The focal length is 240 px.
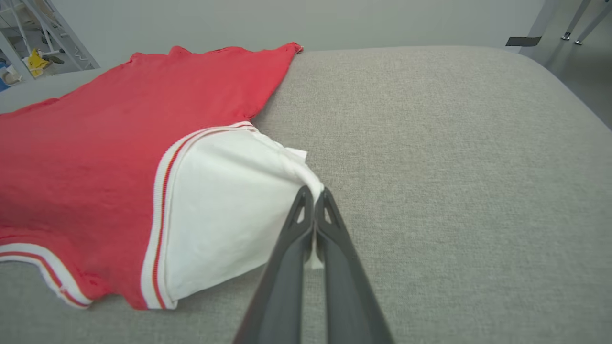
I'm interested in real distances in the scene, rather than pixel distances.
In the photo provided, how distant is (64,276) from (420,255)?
0.856ft

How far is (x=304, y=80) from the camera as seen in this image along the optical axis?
30.9cm

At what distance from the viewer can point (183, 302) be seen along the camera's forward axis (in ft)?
0.524

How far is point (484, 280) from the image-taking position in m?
0.147

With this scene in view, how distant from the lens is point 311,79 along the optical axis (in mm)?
309

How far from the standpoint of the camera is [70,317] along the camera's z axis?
6.42 inches

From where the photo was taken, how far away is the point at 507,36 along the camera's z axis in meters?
0.494

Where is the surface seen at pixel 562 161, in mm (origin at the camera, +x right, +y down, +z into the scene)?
(228, -8, 198)

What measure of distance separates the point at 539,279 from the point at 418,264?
0.076 metres

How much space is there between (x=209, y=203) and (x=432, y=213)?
15.8 centimetres

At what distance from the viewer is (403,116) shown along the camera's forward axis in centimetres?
24.5

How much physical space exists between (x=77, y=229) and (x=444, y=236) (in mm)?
280

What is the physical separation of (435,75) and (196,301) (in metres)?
0.347

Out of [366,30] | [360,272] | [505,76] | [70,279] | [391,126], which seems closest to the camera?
[360,272]

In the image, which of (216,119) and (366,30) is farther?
(366,30)

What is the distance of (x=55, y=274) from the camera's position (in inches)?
6.59

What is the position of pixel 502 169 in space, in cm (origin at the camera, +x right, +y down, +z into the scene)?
(16.8, -0.1, 19.6)

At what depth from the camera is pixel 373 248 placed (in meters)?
0.165

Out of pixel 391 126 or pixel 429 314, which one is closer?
pixel 429 314

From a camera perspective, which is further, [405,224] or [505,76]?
[505,76]

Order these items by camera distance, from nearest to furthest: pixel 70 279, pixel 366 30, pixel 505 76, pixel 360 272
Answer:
1. pixel 360 272
2. pixel 70 279
3. pixel 505 76
4. pixel 366 30

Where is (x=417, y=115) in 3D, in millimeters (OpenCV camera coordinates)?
(117, -57, 245)

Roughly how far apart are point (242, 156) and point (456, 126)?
0.213 m
